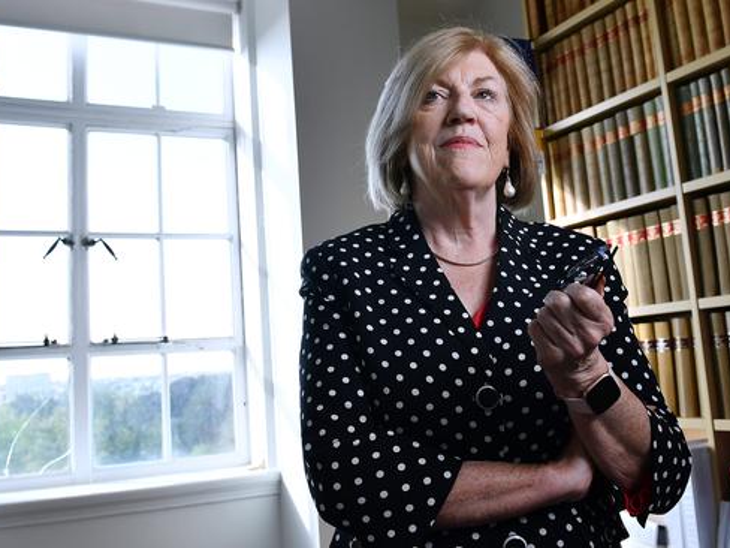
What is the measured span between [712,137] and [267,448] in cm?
191

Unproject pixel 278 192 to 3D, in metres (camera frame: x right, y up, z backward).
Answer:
(-0.33, 0.32, -2.76)

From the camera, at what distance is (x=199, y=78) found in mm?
3098

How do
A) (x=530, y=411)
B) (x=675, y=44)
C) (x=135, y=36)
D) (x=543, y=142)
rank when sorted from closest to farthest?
(x=530, y=411) → (x=675, y=44) → (x=543, y=142) → (x=135, y=36)

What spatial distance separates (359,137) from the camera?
274 cm

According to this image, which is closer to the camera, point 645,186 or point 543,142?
point 645,186

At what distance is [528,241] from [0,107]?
2383 mm

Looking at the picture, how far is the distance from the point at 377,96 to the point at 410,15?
1.89 ft

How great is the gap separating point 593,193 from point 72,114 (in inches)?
78.2

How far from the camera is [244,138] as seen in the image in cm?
303

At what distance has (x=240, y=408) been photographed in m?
2.91

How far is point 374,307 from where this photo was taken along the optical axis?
915 mm

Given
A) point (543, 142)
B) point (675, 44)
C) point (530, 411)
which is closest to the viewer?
point (530, 411)

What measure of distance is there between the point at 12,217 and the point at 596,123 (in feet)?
6.94

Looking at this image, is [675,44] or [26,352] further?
[26,352]

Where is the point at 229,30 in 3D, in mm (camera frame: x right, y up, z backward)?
(-588, 1056, -3108)

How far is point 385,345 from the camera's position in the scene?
885 millimetres

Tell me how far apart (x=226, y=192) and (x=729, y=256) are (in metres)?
1.98

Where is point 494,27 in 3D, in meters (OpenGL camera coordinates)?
(0.55, 1.05, -3.05)

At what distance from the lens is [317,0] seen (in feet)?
9.02

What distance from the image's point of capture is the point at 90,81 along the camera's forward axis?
9.46 ft

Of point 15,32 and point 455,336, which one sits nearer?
point 455,336

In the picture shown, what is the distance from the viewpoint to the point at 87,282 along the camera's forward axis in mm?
2742
